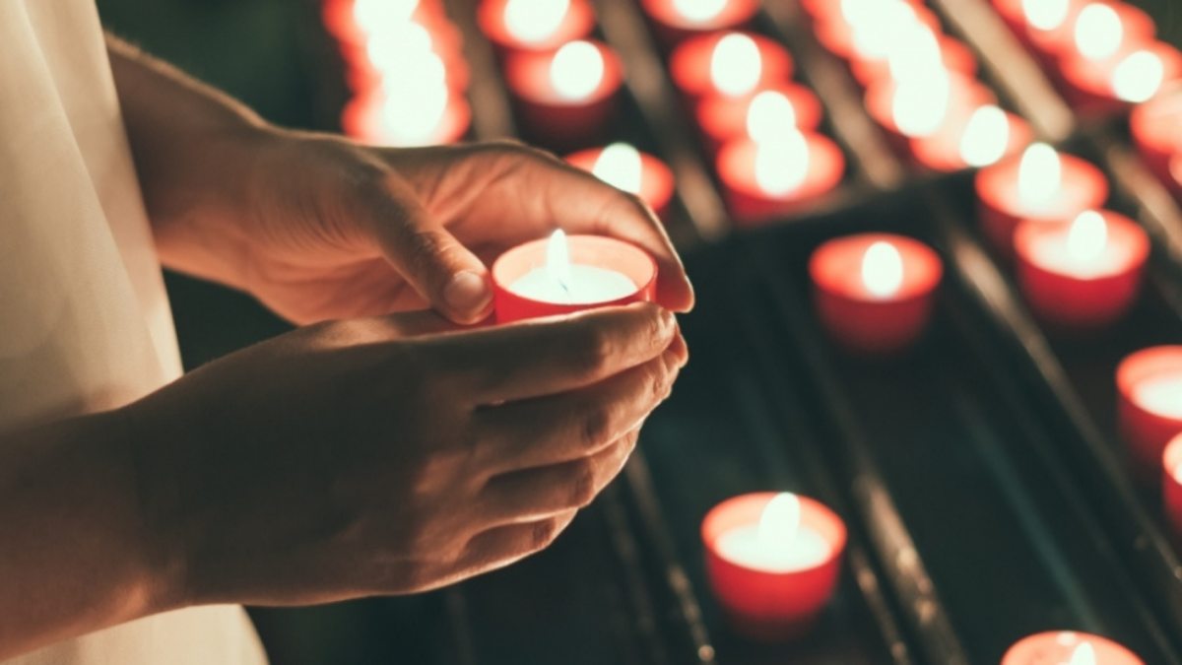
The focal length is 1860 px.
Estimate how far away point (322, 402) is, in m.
0.487
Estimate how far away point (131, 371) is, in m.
0.553
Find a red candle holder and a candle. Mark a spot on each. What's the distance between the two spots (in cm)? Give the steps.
Red candle holder: at (578, 256), depth ≈ 59.2 cm
Candle: at (569, 276), depth ≈ 58.3 cm
Difference across the image ≈ 0.7 cm
Depth difference = 59.2 - 58.3 = 0.9 cm
Straight-line distance = √(difference across the image² + depth difference²) = √(0.7² + 0.9²) = 1.1 cm
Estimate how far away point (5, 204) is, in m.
0.507
